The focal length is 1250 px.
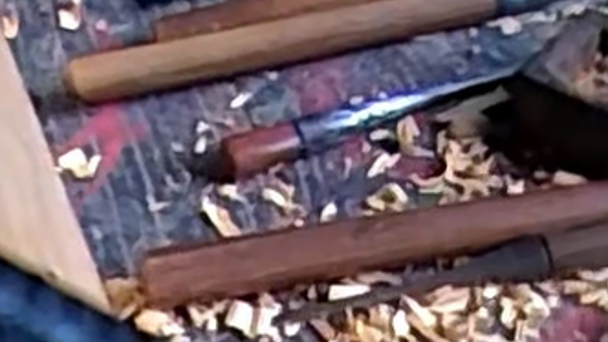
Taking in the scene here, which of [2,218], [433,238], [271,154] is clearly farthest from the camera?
[271,154]

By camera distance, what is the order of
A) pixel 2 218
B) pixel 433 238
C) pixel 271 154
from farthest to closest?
pixel 271 154
pixel 433 238
pixel 2 218

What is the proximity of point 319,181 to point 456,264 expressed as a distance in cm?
6.5

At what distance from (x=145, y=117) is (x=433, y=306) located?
0.141 meters

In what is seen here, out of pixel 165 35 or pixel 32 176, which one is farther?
pixel 165 35

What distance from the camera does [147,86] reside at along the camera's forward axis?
0.453 m

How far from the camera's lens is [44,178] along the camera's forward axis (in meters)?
0.344

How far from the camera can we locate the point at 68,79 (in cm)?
45.4

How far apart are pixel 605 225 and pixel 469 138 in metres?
0.066

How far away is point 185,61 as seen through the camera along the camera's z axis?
0.449m

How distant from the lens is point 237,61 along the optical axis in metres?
0.451

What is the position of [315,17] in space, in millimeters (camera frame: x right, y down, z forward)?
(4, -55, 452)

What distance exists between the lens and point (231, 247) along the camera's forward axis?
37.0 cm

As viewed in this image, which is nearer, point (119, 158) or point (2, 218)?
point (2, 218)

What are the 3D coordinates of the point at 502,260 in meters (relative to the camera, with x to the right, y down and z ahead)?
(0.058, 0.026, 0.366)

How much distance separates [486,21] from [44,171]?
18.4cm

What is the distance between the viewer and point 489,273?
367 mm

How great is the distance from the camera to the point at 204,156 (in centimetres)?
42.8

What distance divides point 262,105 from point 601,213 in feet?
0.447

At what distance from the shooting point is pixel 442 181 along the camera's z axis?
40.2cm

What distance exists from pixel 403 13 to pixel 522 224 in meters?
0.114

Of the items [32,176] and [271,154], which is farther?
[271,154]

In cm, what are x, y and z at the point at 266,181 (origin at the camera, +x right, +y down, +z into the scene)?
(-1.2, 0.4, 41.7)
